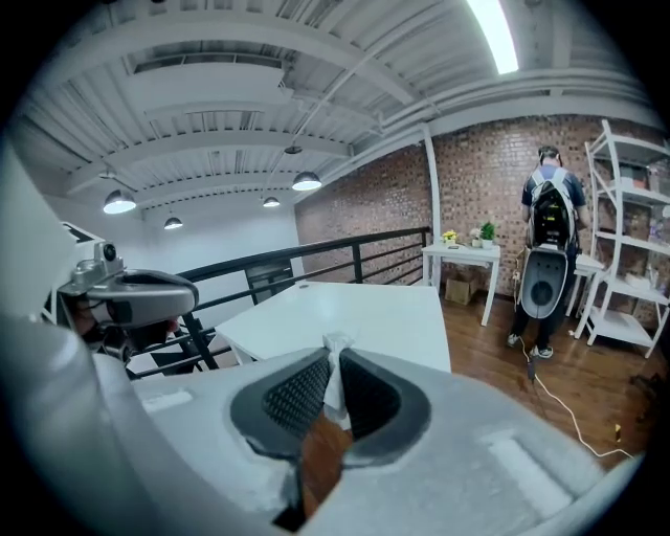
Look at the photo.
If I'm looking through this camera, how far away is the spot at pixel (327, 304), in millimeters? around 672 mm
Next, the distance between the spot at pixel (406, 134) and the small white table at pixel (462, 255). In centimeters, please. around 208.1 cm
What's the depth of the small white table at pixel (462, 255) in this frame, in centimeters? around 129.8 cm
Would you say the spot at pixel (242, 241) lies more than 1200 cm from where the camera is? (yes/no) no
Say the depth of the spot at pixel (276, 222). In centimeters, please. around 549.9 cm
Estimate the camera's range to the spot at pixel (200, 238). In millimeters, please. around 4036 mm
